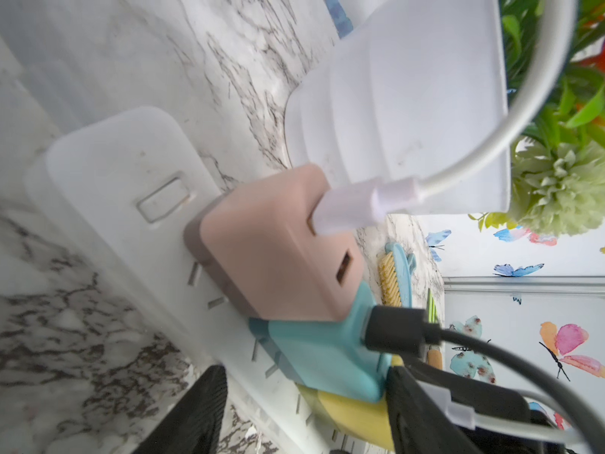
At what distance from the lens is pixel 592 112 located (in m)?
0.089

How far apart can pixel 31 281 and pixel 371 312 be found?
4.09 inches

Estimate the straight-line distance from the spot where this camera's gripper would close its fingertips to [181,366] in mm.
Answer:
54

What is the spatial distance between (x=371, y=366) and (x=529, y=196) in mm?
151

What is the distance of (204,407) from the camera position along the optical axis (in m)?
0.076

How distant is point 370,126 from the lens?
0.399 ft

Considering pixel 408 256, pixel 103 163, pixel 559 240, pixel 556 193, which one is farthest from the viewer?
pixel 559 240

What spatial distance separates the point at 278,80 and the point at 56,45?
122 millimetres

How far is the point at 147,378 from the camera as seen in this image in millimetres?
97

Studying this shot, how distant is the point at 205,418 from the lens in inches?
3.03

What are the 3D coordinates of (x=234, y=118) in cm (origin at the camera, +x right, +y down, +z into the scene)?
(-3.9, -5.7, 14.6)

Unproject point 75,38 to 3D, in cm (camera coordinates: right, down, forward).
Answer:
(-7.9, -6.2, 9.0)

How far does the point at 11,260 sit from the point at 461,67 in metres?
0.154

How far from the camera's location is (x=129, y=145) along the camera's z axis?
76 millimetres

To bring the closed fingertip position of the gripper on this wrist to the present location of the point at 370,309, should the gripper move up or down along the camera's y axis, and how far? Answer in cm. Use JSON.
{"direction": "up", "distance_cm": 2.6}

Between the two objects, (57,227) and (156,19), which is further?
(156,19)

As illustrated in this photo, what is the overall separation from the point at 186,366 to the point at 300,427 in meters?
0.062

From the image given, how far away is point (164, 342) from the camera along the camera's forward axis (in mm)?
103

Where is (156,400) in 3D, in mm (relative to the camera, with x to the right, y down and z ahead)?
(-57, 63, 98)

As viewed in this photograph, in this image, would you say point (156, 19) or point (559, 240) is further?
point (559, 240)

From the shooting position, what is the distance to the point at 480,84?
0.299 feet

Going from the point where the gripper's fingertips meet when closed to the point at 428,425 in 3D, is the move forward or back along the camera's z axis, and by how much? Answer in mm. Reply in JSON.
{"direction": "back", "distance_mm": 33}

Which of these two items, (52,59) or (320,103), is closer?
(52,59)

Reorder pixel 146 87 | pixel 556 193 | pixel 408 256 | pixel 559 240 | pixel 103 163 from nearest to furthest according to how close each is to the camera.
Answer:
pixel 103 163, pixel 146 87, pixel 556 193, pixel 408 256, pixel 559 240

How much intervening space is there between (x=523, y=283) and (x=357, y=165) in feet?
2.415

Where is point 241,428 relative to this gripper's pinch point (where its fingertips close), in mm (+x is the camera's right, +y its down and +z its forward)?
(-31, 43, 32)

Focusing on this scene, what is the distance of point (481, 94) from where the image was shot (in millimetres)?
92
